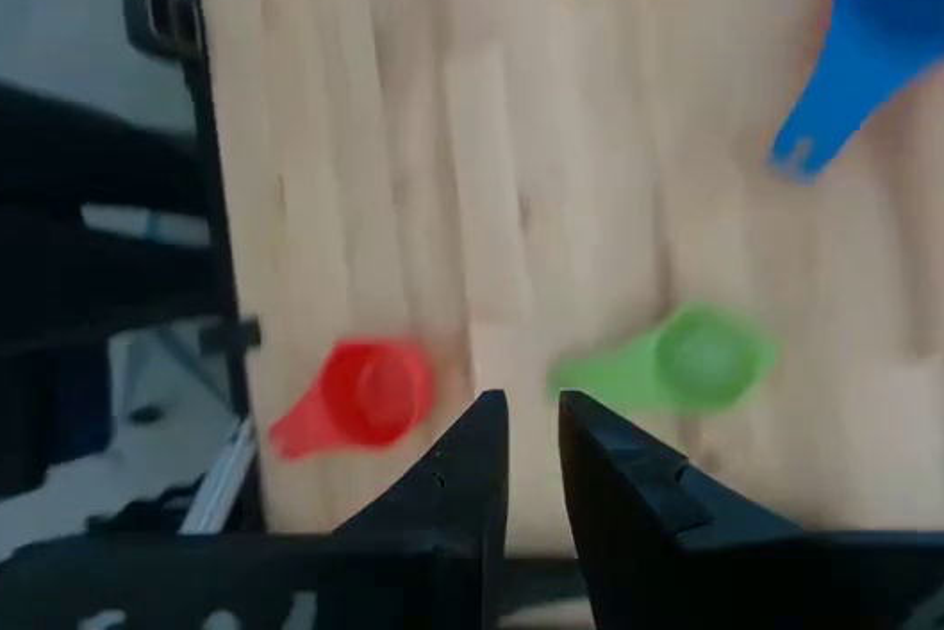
Operator: If the gripper's lateral error is its position minus the green cup at <689, 368>'s, with rightward positive in the camera view, is that error negative or positive?
[A] positive
[B] negative
Robot: [B]
Operator: Swinging the camera to the right, is the green cup at <689, 368> lost from view earlier or later than the middle of the current shot?
[A] later
[B] earlier
Robot: [A]
